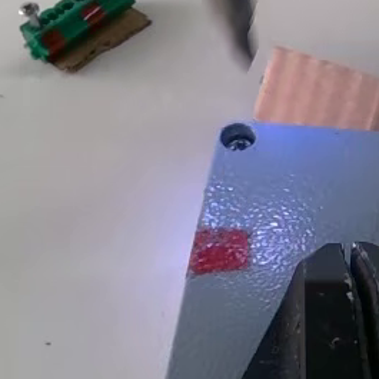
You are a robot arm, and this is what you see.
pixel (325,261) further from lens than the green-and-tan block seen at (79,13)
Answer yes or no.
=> no
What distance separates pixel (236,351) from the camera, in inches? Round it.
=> about 4 in
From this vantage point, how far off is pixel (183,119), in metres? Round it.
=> about 0.21 m
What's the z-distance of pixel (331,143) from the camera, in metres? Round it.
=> about 0.12 m
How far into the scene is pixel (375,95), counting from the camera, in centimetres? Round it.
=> about 17 cm
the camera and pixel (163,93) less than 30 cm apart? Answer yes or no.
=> yes
